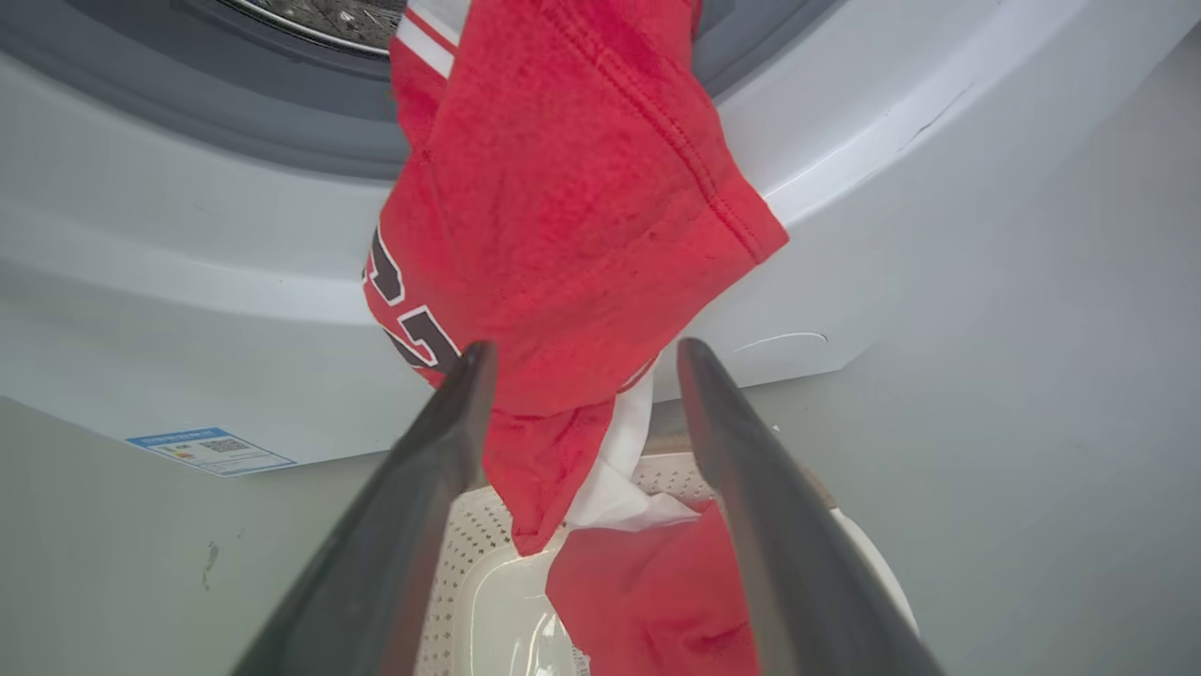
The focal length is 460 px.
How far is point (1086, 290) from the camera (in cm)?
55.9
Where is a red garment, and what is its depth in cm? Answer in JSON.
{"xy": [577, 219], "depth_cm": 16.3}
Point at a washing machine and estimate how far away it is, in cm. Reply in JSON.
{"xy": [206, 148], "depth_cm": 16.4}
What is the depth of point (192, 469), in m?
0.444
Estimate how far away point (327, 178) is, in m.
0.186
